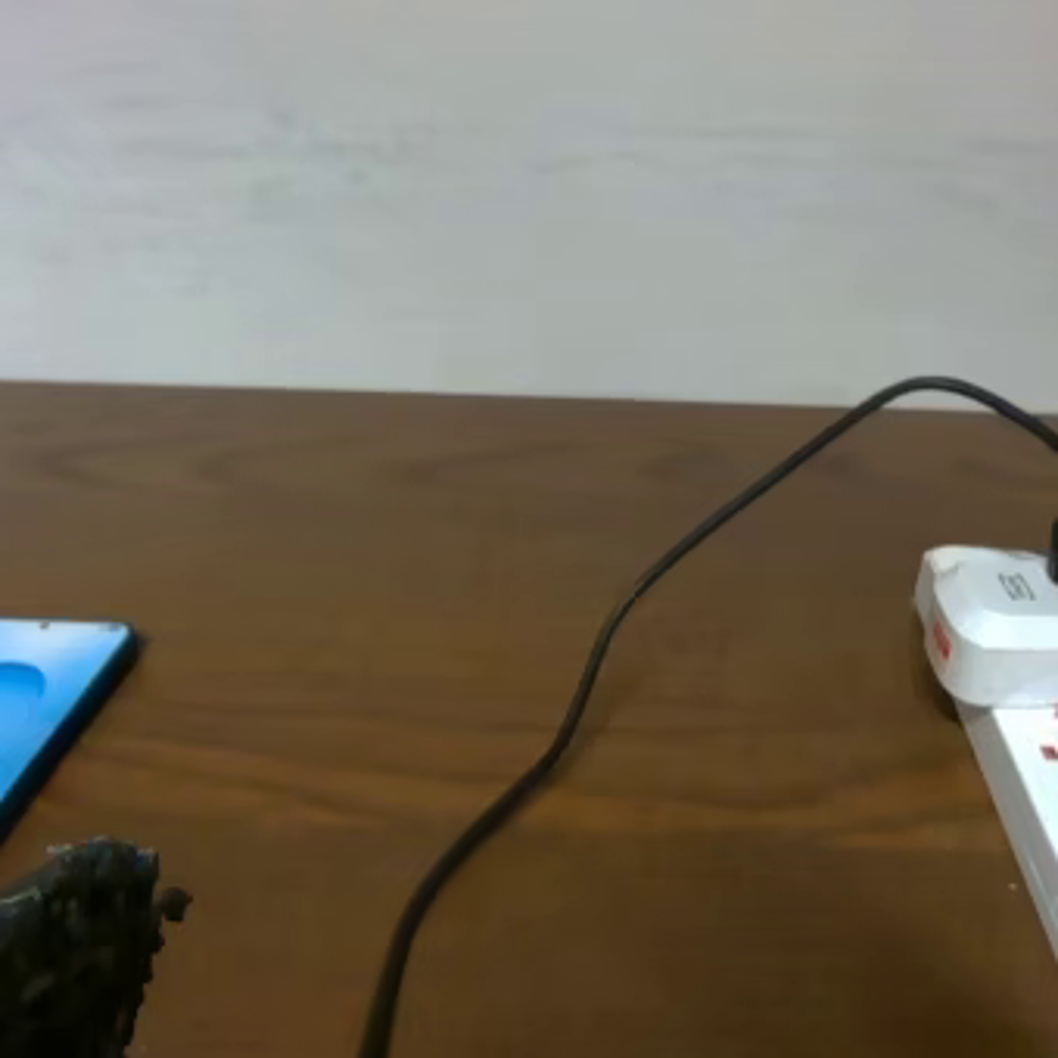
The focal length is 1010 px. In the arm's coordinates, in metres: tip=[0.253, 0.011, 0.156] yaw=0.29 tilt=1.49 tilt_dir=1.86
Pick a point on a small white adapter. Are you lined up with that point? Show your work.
Small white adapter: at (1040, 642)
Going straight down, the gripper lands: below the image
Offset right in the image ≈ 0.136 m
Offset up in the image ≈ 0.211 m
Image right, in the arm's axes = (cos(yaw), sin(yaw)) = (cos(0.29), sin(0.29)) = (0.958, 0.286)
Image up, in the arm's axes = (-sin(yaw), cos(yaw)) = (-0.286, 0.958)
Move = offset right × image right + offset up × image up = 0.136 × (0.958, 0.286) + 0.211 × (-0.286, 0.958) = (0.070, 0.241) m
Target = tip + move = (0.253, 0.011) + (0.070, 0.241) = (0.323, 0.252) m
Distance to move = √(0.070² + 0.241²) = 0.251 m
Lined up (within 0.02 m)? 0.251 ≥ 0.02, so no
